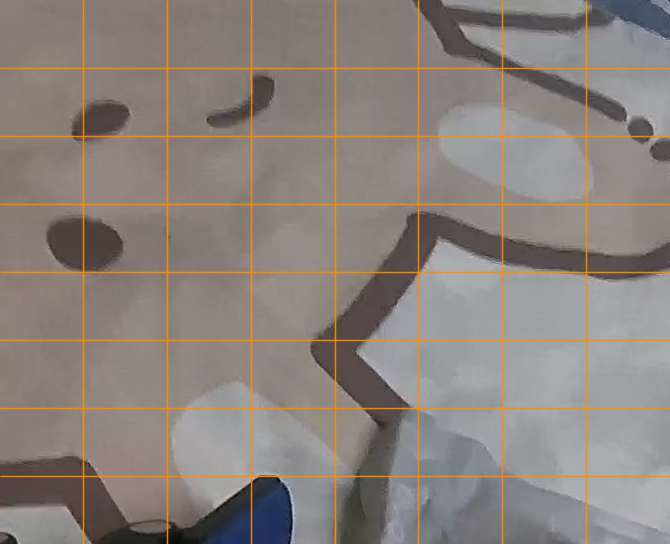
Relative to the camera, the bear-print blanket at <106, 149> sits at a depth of 23.9cm.
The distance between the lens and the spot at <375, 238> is 24.7cm.
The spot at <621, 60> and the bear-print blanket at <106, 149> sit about 23.7cm from each other.
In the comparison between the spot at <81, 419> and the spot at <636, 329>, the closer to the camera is the spot at <81, 419>.
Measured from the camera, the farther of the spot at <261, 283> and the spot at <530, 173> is the spot at <530, 173>.
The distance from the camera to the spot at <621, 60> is 32.7cm.
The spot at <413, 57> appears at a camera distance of 30.1cm.
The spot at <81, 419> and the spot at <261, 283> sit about 7.1cm from each other.
